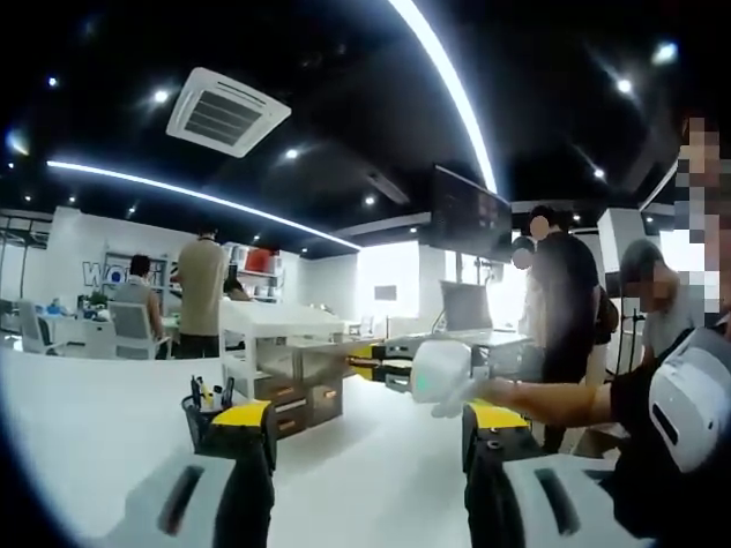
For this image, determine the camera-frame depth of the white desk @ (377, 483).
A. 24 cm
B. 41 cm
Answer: A.
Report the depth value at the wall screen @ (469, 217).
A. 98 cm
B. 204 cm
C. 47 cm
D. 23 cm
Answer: A.
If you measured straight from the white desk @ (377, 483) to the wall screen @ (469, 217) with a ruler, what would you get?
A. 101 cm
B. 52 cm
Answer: A.
